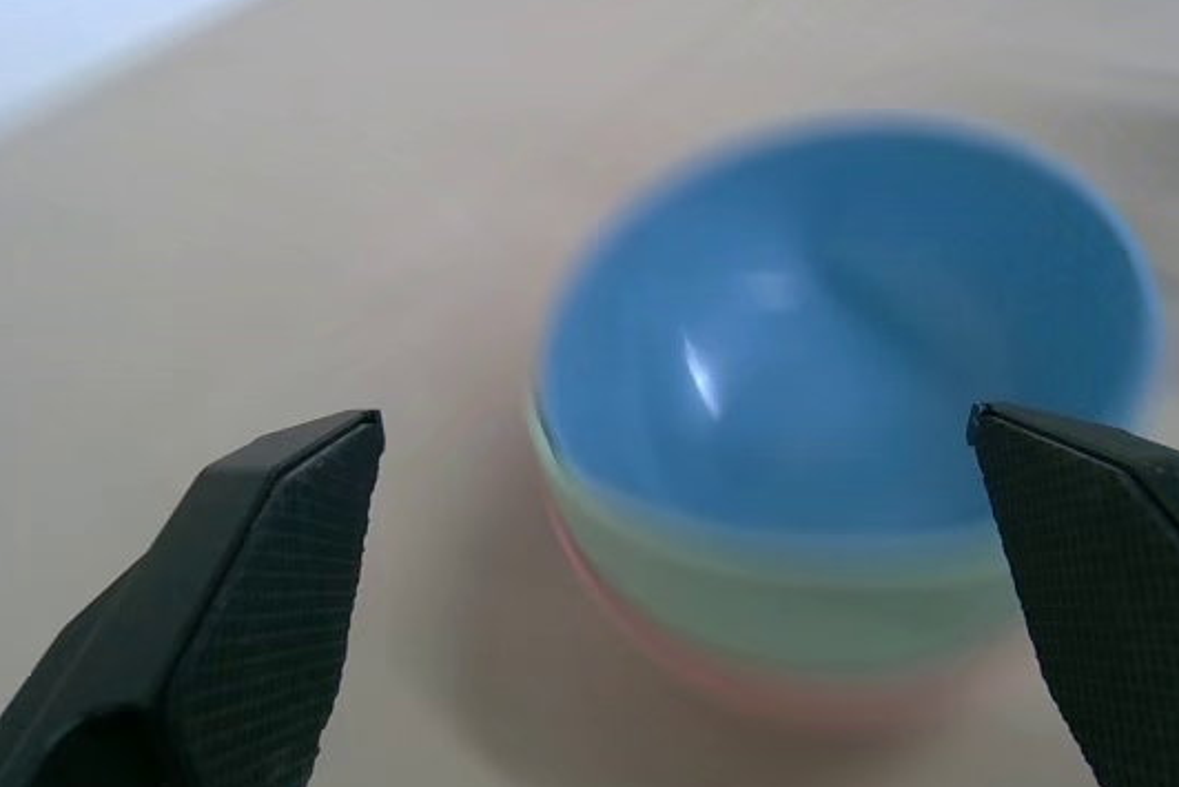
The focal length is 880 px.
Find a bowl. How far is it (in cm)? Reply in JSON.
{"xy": [772, 346], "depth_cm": 25.3}
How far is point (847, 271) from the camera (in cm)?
24.9
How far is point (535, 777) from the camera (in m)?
0.208
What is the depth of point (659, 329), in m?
0.244
